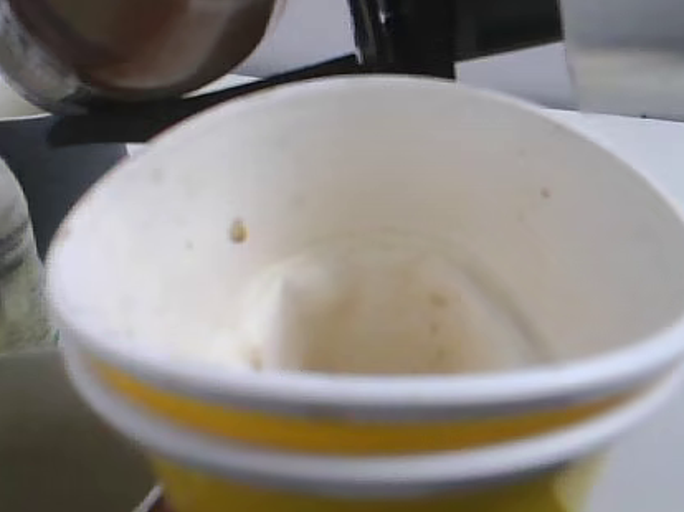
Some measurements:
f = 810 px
The camera sees the surface at x=410, y=12 at a depth of 18.8cm.
The straight-line distance between the surface at x=466, y=235 and the surface at x=465, y=283 is 0.7cm.
For the surface at x=146, y=284 versus the surface at x=465, y=283, closer to the camera is the surface at x=146, y=284.
The distance from the camera to the surface at x=455, y=263 is 12.2cm.
The estimated depth of the surface at x=466, y=235 from the camera is 12.1cm.
Along the camera's viewing axis, the surface at x=559, y=136 is 10.9cm out.
The range from the camera to the surface at x=549, y=298 is 11.3cm.
